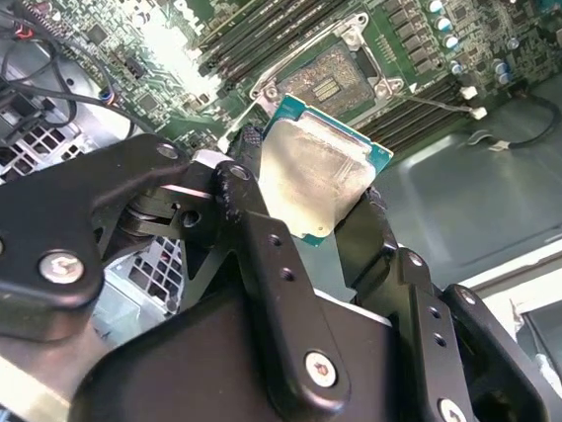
measured depth of the spot at pixel column 468, row 295: 114 mm
sensor-to-spot at pixel column 336, row 347 distance: 68 mm
sensor-to-spot at pixel column 429, row 336 distance: 84 mm
